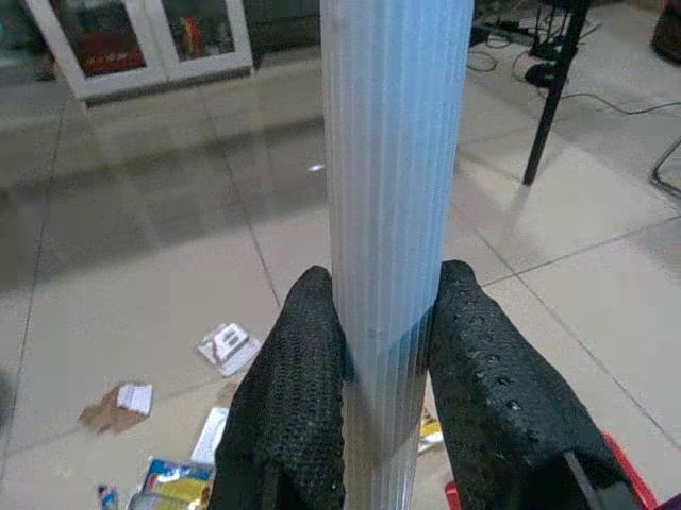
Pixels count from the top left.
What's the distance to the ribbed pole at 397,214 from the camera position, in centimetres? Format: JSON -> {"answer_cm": 6.7}
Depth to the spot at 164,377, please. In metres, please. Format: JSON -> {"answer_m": 0.835}
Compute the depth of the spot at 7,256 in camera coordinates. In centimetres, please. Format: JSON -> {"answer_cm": 106.5}
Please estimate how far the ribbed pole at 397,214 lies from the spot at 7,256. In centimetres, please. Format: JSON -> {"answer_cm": 131.3}
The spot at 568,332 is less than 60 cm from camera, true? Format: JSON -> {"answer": false}
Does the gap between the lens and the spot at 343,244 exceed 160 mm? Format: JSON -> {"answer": false}
